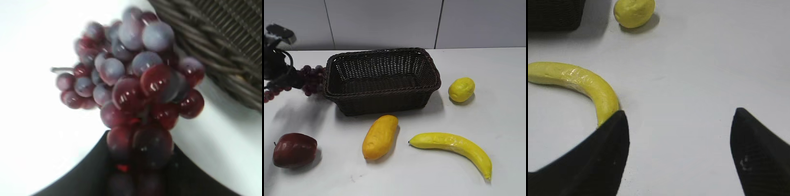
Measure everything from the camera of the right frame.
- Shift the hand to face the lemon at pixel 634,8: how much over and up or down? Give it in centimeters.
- left by 8.5 cm; up by 0.6 cm
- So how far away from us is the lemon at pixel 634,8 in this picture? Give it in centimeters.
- approx. 46.9 cm
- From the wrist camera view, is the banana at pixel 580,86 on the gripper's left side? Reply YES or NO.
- YES
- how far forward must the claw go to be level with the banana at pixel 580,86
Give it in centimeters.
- approx. 23.8 cm
